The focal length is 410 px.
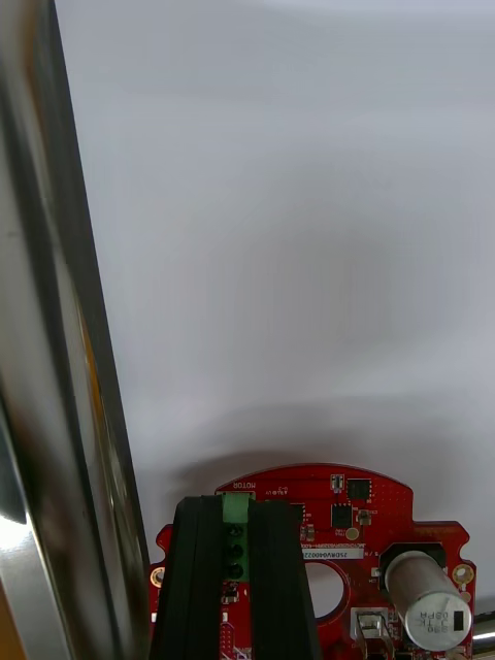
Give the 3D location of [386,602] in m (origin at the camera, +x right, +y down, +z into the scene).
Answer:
(0.043, 0.082, 0.115)

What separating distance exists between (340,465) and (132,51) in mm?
116

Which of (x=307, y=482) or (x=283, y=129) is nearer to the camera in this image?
(x=283, y=129)

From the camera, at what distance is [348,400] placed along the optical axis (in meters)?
0.120

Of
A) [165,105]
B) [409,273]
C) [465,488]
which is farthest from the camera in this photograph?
[465,488]

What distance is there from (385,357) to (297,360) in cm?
2.6

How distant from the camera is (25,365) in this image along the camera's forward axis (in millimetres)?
85

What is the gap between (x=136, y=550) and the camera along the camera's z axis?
0.122 meters

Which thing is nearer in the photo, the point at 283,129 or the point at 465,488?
the point at 283,129

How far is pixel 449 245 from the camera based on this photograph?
0.110m

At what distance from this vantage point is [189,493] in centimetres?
12.2

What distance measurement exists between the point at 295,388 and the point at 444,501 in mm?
74

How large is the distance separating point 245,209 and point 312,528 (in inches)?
3.53

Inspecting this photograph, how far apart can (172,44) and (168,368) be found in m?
0.076

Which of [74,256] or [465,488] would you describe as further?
[465,488]

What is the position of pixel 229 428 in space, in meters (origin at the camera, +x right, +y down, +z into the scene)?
(-0.002, 0.031, 0.117)

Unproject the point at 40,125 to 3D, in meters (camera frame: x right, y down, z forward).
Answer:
(-0.041, -0.040, 0.083)

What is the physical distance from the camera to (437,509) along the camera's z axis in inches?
5.50

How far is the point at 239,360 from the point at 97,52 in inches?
3.09

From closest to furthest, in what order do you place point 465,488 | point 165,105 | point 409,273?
1. point 165,105
2. point 409,273
3. point 465,488

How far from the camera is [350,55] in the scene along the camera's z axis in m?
0.092

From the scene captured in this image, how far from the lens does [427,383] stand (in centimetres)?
12.2

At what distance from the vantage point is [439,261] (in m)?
0.111
